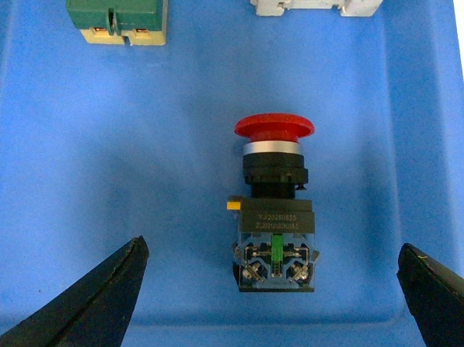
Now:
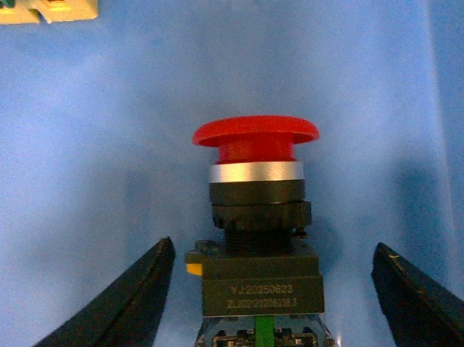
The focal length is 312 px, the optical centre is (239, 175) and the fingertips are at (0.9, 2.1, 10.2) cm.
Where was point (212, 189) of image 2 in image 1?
[245, 158]
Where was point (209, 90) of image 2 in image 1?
[237, 98]
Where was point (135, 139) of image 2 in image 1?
[185, 128]
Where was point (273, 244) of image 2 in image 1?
[284, 192]
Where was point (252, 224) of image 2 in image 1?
[272, 178]
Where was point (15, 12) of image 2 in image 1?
[111, 37]
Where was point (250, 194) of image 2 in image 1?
[271, 160]
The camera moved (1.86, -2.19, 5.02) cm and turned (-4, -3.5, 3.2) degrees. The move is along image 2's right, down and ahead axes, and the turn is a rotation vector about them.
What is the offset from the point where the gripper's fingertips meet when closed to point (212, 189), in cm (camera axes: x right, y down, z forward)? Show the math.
In image 1: (245, 158)
Lens distortion: small
Corrected for the turn = (245, 158) rotated by (4, 3.5, -3.2) degrees = (263, 135)
Disparity in y = 135 − 189 = -54 px
Pixels from centre = 135 − 175 = -40 px
Depth = (focal length × move down − pixels from centre × move ahead) ÷ disparity = (312 × (-2.19) − (-40) × 5.02) ÷ (-54) = (-683.28 − (-200.8)) ÷ (-54) = -482.48 ÷ (-54) = 8.9 cm
Right of the camera = (x − centre x) × depth ÷ focal length = (212 − 239) × 8.9 ÷ 312 = -0.8 cm
Down from the camera = (y − centre y) × depth ÷ focal length = (189 − 175) × 8.9 ÷ 312 = 0.4 cm
Offset = (right, down, depth) − fingertips = (-0.8, 0.4, 8.9) − (0.9, 2.1, 10.2) = (-1.7, -1.7, -1.3) cm
Between the fingers? no
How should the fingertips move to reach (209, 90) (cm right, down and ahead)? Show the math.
In image 1: (237, 98)
Lens distortion: small
Corrected for the turn = (237, 98) rotated by (4, 3.5, -3.2) degrees = (251, 74)
Disparity in x = 251 − 209 = 42 px
Pixels from centre = 251 − 239 = 12 px
Depth = (focal length × move right − pixels from centre × move ahead) ÷ disparity = (312 × 1.86 − 12 × 5.02) ÷ 42 = (580.32 − 60.24) ÷ 42 = 520.08 ÷ 42 = 12.4 cm
Right of the camera = (x − centre x) × depth ÷ focal length = (209 − 239) × 12.4 ÷ 312 = -1.2 cm
Down from the camera = (y − centre y) × depth ÷ focal length = (90 − 175) × 12.4 ÷ 312 = -3.4 cm
Offset = (right, down, depth) − fingertips = (-1.2, -3.4, 12.4) − (0.9, 2.1, 10.2) = (-2.1, -5.5, 2.2) cm
Between the fingers? no
